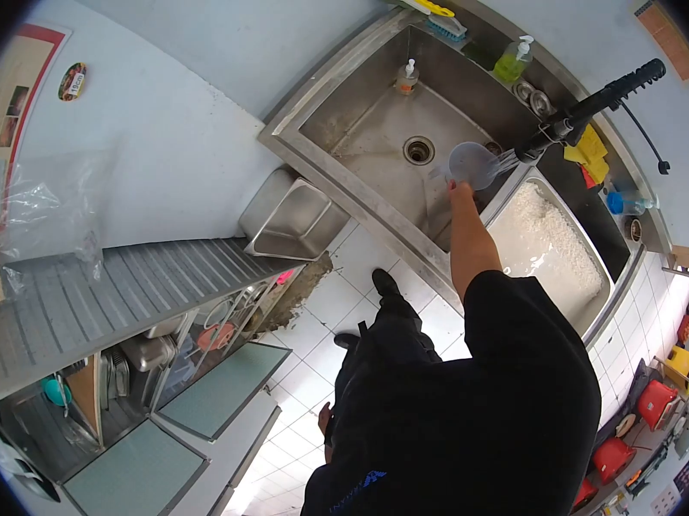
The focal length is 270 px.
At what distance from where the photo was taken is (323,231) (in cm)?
136.2

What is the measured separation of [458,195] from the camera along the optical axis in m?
0.612

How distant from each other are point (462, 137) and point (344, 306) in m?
1.119

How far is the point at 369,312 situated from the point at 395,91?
1.171 meters

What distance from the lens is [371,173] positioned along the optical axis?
92.1 cm

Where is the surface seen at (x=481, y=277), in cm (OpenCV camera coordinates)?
(20.0, 2.8, 34.8)

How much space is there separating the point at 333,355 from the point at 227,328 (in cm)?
67.8

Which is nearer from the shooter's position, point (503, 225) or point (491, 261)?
point (491, 261)

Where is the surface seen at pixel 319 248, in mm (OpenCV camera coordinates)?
(-127, -51, 1361)

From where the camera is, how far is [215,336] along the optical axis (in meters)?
0.922

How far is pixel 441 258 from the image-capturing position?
24.40 inches

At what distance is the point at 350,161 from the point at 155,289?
0.762m

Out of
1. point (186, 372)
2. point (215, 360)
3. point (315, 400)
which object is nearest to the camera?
point (186, 372)

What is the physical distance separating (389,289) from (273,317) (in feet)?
2.436

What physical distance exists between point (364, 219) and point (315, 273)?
96.4 cm

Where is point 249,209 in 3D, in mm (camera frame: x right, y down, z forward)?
(-334, -172, 881)

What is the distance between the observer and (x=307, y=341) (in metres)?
1.587

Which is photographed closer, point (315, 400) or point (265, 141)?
point (265, 141)

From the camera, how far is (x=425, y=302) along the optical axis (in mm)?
1438

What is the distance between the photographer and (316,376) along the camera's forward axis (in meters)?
1.567

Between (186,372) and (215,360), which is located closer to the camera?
(186,372)

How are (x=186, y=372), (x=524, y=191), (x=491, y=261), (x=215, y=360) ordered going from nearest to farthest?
(x=491, y=261), (x=524, y=191), (x=186, y=372), (x=215, y=360)

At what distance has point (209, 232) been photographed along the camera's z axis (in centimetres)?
82.3
